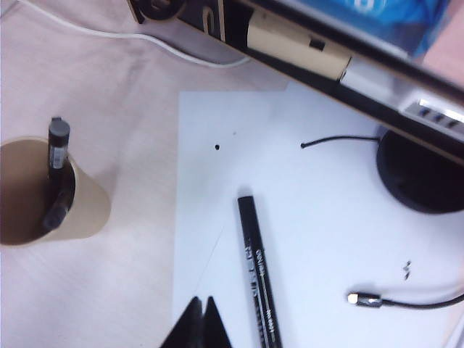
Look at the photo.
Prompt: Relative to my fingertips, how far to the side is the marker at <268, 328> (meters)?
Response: 0.033 m right, approximately.

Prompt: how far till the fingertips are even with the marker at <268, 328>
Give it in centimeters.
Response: Roughly 10.2 cm.

